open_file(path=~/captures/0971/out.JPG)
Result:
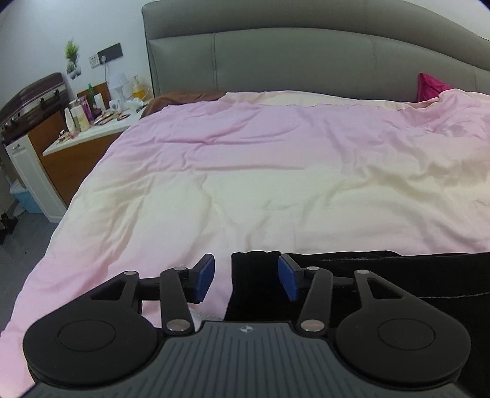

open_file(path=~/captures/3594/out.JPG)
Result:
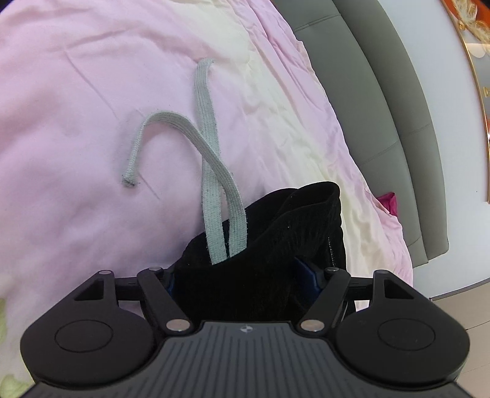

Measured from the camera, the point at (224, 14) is 267 millimeters away.
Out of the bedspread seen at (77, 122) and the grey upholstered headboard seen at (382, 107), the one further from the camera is the grey upholstered headboard.
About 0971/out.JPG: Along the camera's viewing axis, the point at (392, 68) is 677 millimeters out.
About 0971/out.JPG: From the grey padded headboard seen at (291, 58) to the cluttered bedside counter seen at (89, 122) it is 1016 millimeters.
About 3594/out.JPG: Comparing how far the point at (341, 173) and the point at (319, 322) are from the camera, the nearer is the point at (319, 322).
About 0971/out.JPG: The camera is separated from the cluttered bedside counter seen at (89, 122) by 914 millimeters.
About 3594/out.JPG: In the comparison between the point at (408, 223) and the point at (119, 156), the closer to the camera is the point at (119, 156).
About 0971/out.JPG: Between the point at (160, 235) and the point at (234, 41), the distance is 833 millimeters.
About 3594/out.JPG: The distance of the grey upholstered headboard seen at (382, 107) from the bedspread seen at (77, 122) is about 1075 millimeters.
